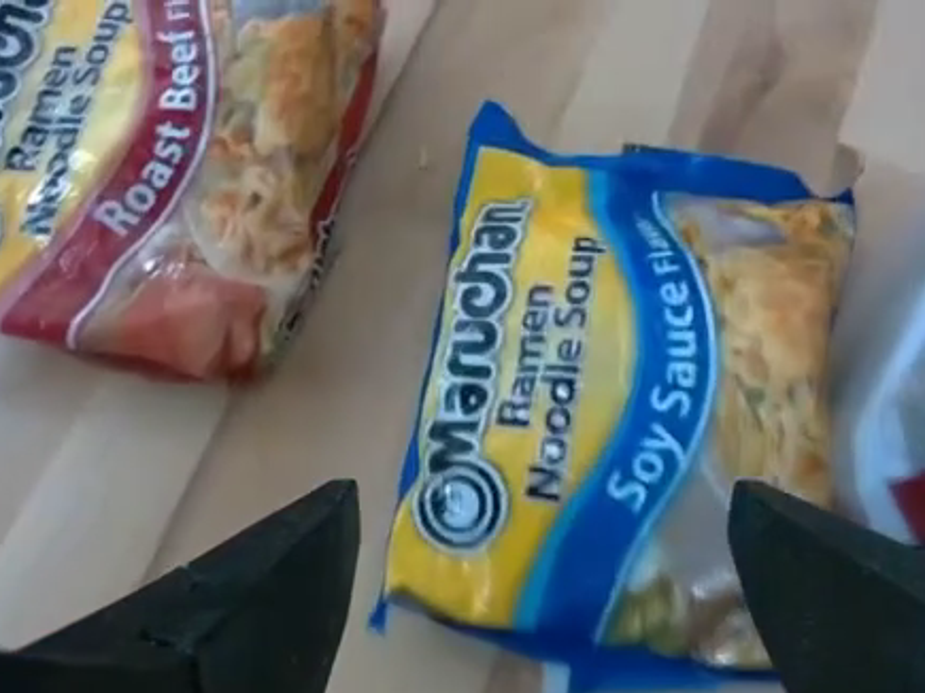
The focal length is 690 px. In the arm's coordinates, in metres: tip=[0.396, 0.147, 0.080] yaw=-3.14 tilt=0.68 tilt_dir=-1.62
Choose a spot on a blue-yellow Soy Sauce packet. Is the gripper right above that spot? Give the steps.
Blue-yellow Soy Sauce packet: pixel (626, 404)
Going straight down, the gripper lands at: (520, 543)
Gap right in the image ≈ 0.025 m
Gap up in the image ≈ 0.031 m
Image right, in the arm's axes = (cos(yaw), sin(yaw)) = (cos(-3.14), sin(-3.14)) = (-1.000, -0.002)
Image up, in the arm's axes = (-sin(yaw), cos(yaw)) = (0.002, -1.000)
Move = gap right × image right + gap up × image up = 0.025 × (-1.000, -0.002) + 0.031 × (0.002, -1.000) = (-0.025, -0.031) m
New position = tip + move = (0.396, 0.147) + (-0.025, -0.031) = (0.371, 0.116) m
Length of the move = √((-0.025)² + (-0.031)²) = 0.040 m
Lined up (within 0.02 m)? 0.040 ≥ 0.02, so no
